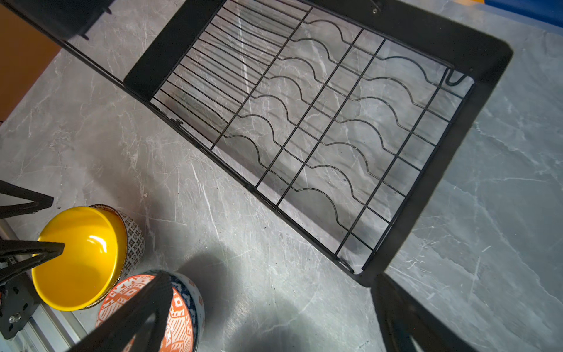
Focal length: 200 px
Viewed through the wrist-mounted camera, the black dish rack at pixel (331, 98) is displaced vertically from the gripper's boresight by five centimetres up.
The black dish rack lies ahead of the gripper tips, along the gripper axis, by twenty-four centimetres.
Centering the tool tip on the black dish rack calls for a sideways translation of nine centimetres right.
